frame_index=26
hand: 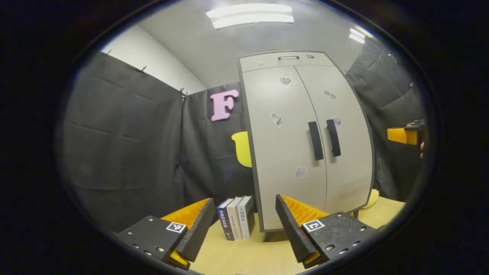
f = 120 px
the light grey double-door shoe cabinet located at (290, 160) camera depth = 0.40 m
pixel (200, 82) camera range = 2.18 m
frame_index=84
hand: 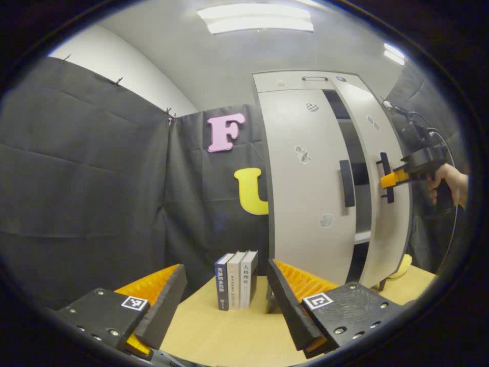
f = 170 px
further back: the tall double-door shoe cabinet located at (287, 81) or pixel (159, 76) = Pixel (159, 76)
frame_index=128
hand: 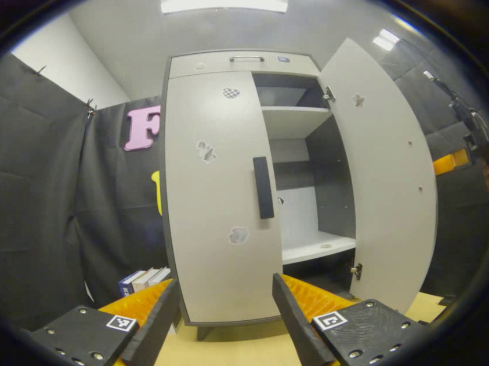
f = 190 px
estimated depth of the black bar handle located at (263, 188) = 0.38 m
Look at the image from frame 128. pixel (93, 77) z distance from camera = 1.11 m
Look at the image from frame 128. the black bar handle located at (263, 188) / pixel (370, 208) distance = 0.30 m
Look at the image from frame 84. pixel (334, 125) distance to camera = 0.44 m
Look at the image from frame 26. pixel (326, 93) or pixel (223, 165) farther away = Pixel (223, 165)
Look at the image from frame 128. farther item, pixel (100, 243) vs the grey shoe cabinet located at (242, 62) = Pixel (100, 243)
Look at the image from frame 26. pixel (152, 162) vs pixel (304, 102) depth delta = 0.25 m
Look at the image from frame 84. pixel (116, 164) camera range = 0.64 m
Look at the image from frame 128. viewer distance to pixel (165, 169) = 0.40 m
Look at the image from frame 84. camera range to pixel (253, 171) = 1.02 m
